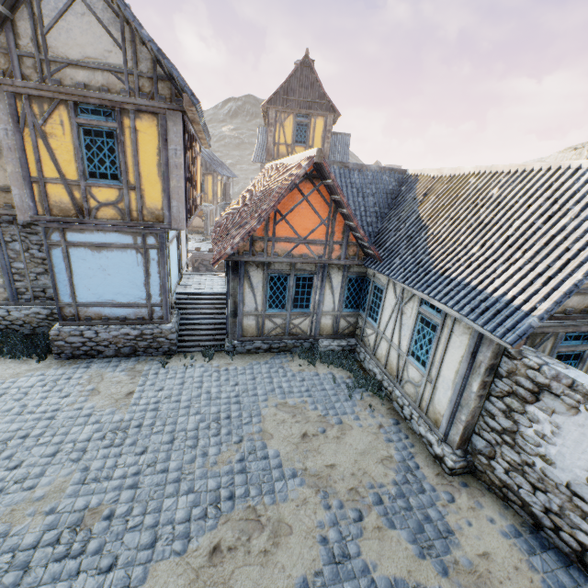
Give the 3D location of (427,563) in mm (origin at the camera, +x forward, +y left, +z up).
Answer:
(4723, -2147, -4332)

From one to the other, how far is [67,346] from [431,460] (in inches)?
401

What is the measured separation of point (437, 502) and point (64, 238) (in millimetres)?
10727

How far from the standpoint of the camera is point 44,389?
24.8 feet

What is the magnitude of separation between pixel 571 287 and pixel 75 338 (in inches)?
455

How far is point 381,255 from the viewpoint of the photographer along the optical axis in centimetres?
889

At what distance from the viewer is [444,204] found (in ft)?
27.3

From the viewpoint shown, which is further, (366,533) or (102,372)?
(102,372)

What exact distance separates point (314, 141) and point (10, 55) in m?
15.6

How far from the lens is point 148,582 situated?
165 inches

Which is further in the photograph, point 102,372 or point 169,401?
point 102,372

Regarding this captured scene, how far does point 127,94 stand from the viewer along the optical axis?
7113mm

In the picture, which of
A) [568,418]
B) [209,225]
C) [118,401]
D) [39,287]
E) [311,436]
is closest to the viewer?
[568,418]

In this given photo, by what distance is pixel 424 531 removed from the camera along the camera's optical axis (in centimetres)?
518

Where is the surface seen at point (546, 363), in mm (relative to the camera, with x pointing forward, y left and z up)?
(5074, -4353, -1197)

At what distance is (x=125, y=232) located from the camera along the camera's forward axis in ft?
26.9

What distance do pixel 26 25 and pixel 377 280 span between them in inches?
412

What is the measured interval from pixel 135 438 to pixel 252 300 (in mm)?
4782

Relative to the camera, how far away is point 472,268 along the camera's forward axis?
6145mm

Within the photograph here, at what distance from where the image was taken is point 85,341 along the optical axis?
28.6 feet

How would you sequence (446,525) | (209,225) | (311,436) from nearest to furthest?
(446,525) < (311,436) < (209,225)

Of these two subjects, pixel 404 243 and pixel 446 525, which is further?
pixel 404 243

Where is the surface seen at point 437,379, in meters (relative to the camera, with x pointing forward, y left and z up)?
(6.80, -3.33, -1.99)
